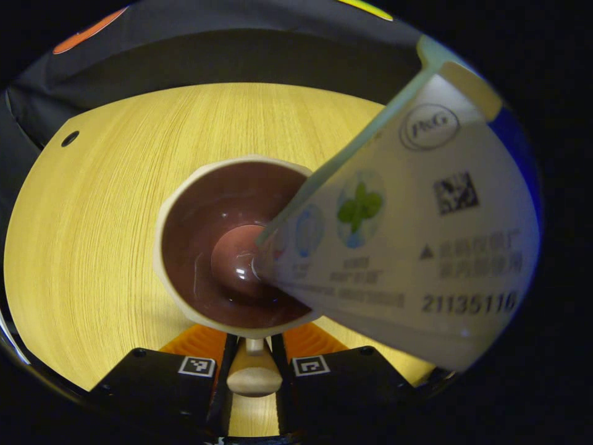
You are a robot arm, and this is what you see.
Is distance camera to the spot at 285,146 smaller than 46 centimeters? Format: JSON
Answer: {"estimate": true}
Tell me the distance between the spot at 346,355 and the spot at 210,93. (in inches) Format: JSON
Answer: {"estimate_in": 19.5}
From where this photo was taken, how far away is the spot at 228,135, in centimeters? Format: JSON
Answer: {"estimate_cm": 28.7}
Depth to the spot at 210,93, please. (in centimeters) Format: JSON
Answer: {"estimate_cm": 30.9}
